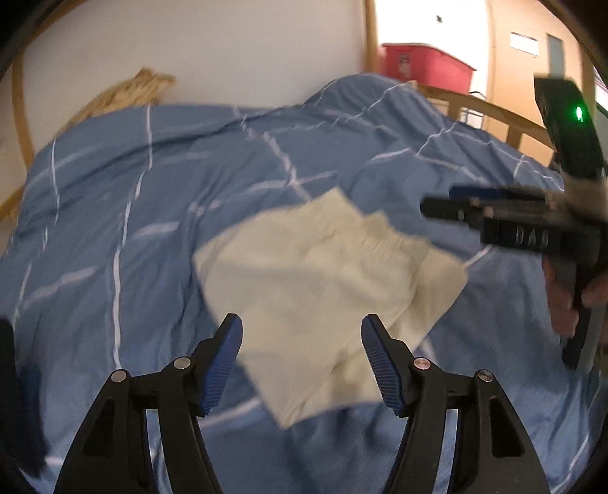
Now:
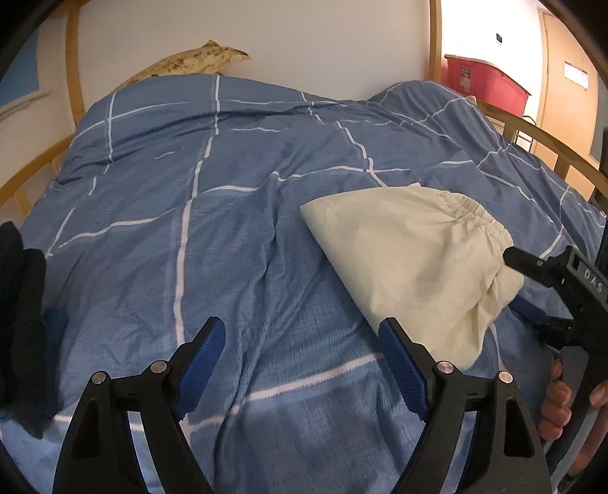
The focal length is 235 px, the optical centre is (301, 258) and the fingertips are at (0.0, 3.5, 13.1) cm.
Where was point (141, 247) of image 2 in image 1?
[84, 302]
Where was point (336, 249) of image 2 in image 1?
[248, 278]
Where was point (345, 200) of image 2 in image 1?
[250, 228]
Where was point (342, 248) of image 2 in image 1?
[254, 276]
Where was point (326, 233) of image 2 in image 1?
[237, 264]
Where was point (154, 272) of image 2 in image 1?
[96, 325]
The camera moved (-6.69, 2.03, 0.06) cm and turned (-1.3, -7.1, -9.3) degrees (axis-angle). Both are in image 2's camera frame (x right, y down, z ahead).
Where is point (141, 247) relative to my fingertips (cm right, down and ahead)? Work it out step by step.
Match in image 1: (84, 302)
Lens distortion: too large to triangulate
Depth ≈ 23.9 cm
Right of the camera ≈ -19.6 cm
Down from the camera ≈ -1.3 cm
From the fingertips = (right, down, depth) - fingertips = (-19.6, -1.3, 23.9) - (0.0, 3.5, 13.1) = (-19.6, -4.8, 10.8) cm
Would the fingertips close on that exact spot? no
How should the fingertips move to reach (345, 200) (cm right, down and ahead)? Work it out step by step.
Match in image 1: (250, 228)
Lens distortion: small
With the camera's turn undone = (250, 228) rotated by (1.3, 7.1, 9.3) degrees = (285, 218)
Disparity in x = 285 - 345 = -60 px
Pixels from centre = 285 - 301 = -16 px
Depth = (focal length * move right - pixels from centre * move ahead) / disparity = (235 * (-6.69) - (-16) * 0.06) / (-60) = (-1572.15 - (-0.96)) / (-60) = -1571.19 / (-60) = 26.2 cm
Right of the camera ≈ 5.2 cm
Down from the camera ≈ -6.7 cm
From the fingertips = (right, down, depth) - fingertips = (5.2, -6.7, 26.2) - (0.0, 3.5, 13.1) = (5.2, -10.2, 13.1) cm
Would the fingertips close on that exact spot? no
